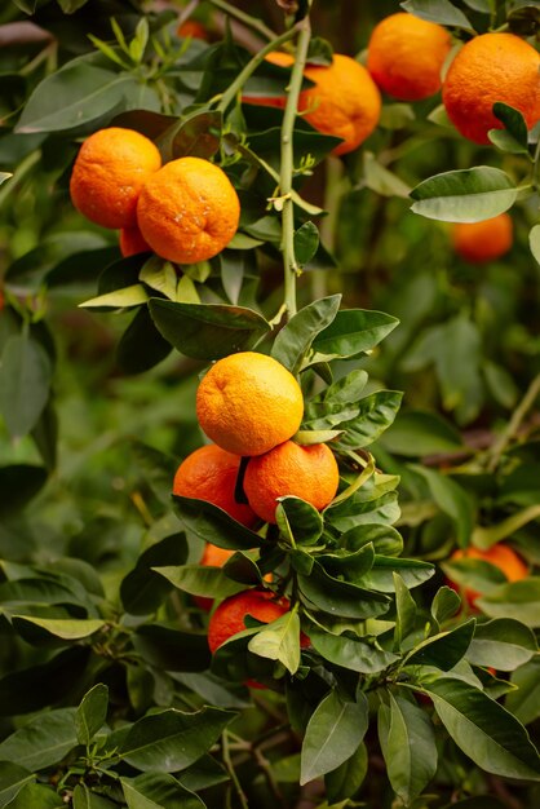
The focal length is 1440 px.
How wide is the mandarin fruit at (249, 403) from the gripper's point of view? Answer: 60 millimeters
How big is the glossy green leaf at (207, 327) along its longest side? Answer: 69 millimeters
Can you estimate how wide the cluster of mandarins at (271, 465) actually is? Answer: 89 millimeters
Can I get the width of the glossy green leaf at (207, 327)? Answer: 33 millimeters
